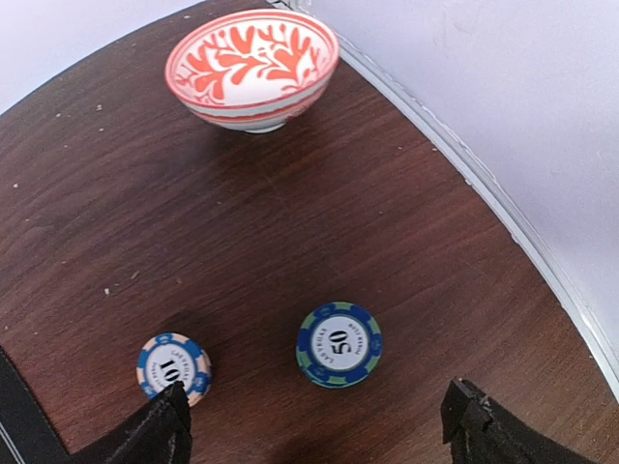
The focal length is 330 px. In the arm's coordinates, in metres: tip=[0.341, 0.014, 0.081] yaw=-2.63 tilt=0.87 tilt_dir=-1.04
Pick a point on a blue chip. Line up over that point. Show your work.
Blue chip: at (340, 337)
Going straight down, the gripper lands at: (322, 395)
Offset right in the image ≈ 0.009 m
Offset up in the image ≈ 0.028 m
Image right, in the arm's axes = (cos(yaw), sin(yaw)) = (cos(-2.63), sin(-2.63)) = (-0.872, -0.490)
Image up, in the arm's axes = (-sin(yaw), cos(yaw)) = (0.490, -0.872)
Move = offset right * image right + offset up * image up = 0.009 * (-0.872, -0.490) + 0.028 * (0.490, -0.872) = (0.006, -0.029) m
Goal = tip + move = (0.341, 0.014) + (0.006, -0.029) = (0.347, -0.015) m
Length of the move = sqrt(0.006^2 + (-0.029)^2) = 0.030 m
Lined up before moving (within 0.02 m)? 0.030 >= 0.02, so no
